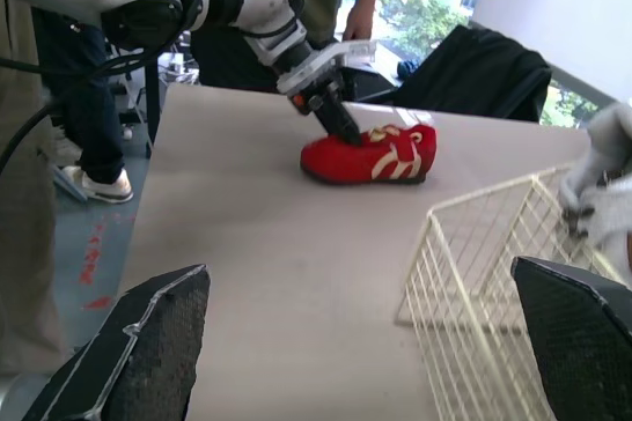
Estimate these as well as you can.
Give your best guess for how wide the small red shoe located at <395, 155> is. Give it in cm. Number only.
5.6
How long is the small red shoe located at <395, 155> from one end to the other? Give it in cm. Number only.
14.7
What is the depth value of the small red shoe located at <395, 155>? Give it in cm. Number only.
49.4
